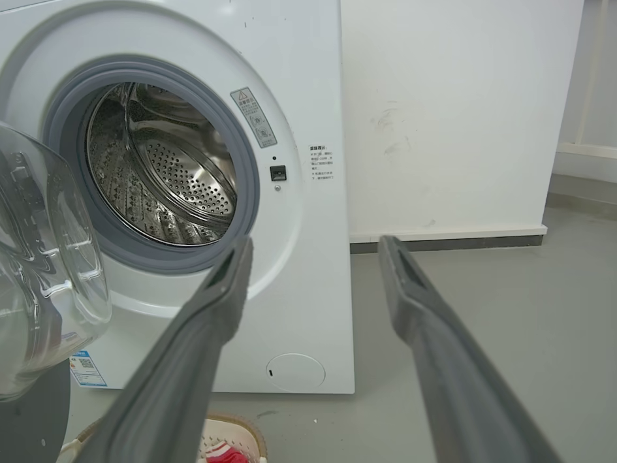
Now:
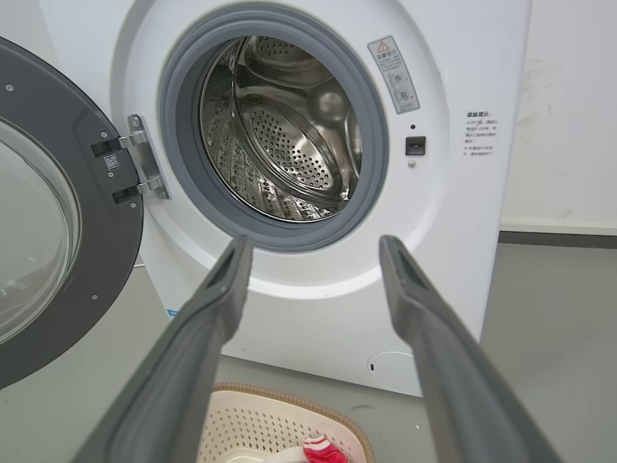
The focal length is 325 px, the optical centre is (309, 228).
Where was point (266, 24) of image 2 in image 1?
[142, 73]
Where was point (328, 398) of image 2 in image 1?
[234, 411]
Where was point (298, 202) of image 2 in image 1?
[199, 228]
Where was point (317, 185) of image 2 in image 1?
[218, 212]
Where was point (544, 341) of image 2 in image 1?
hidden
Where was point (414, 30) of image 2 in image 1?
[263, 84]
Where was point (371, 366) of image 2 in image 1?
[270, 372]
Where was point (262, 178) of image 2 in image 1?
[162, 208]
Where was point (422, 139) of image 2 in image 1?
[282, 167]
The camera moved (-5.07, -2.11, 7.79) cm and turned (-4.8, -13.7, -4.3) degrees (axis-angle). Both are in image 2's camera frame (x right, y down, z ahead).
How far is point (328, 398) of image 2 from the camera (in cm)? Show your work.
Match in image 1: (234, 411)
Lens distortion: small
With the camera's turn undone = (234, 411) rotated by (4.8, 13.7, 4.3) degrees = (303, 369)
Shift in y = 369 - 398 = -29 px
Pixels from centre = 369 - 228 = 141 px
Depth = (focal length * move down - pixels from centre * move ahead) / shift = (325 * (-2.11) - 141 * 7.79) / (-29) = (-685.75 - 1098.39) / (-29) = -1784.14 / (-29) = 61.5 cm
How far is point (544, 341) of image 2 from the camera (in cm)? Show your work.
Match in image 1: hidden, so can't triangulate
Depth by eye ≈ 68.1 cm
